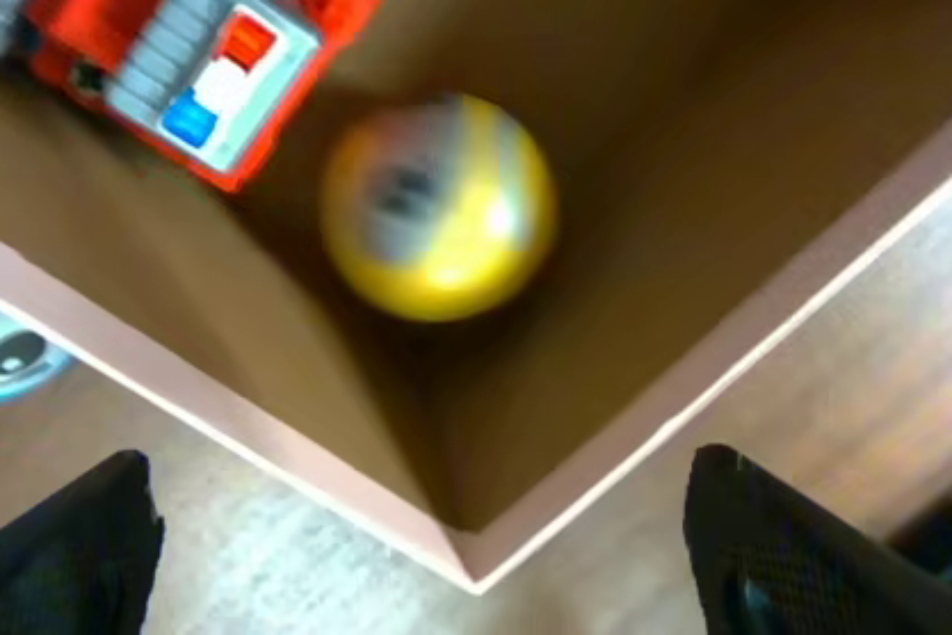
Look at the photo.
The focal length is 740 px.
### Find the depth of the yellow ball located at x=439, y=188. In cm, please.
Approx. 17.6cm

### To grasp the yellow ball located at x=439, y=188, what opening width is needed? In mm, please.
Approx. 59mm

